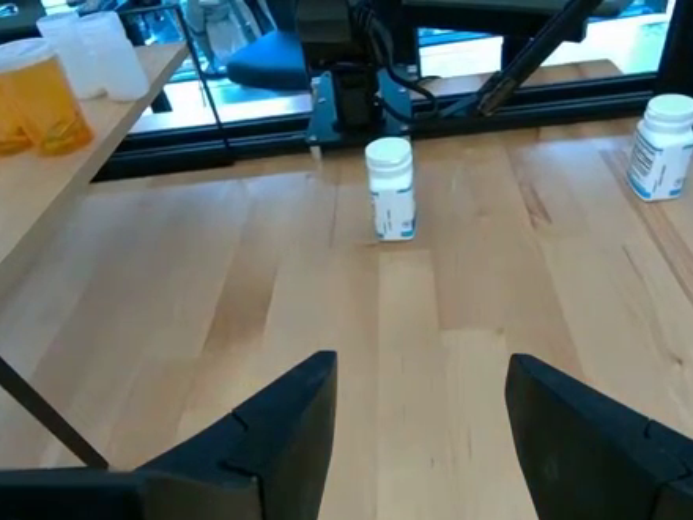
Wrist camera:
1. Sweeping the white cap at (19, 54) away from the bottle at (663, 139) means moving it which way in the image, left or right?
A) right
B) left
B
2. With x increasing to the right across the image, is the x-coordinate of the white cap at (19, 54) greater than that of the bottle at (663, 139)?
A) no
B) yes
A
